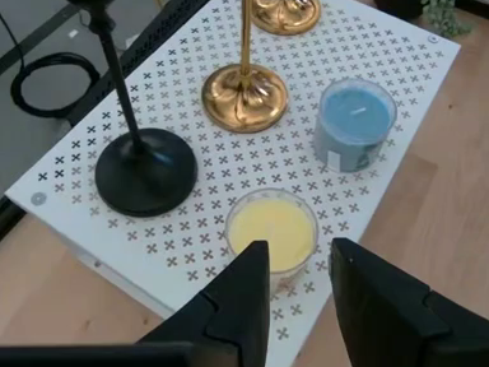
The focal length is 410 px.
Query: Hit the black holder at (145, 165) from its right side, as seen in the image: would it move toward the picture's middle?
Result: No
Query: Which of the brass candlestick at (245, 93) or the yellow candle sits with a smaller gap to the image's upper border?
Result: The brass candlestick
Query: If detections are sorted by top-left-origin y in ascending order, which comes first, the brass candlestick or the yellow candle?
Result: The brass candlestick
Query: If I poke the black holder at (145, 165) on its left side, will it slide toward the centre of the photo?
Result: Yes
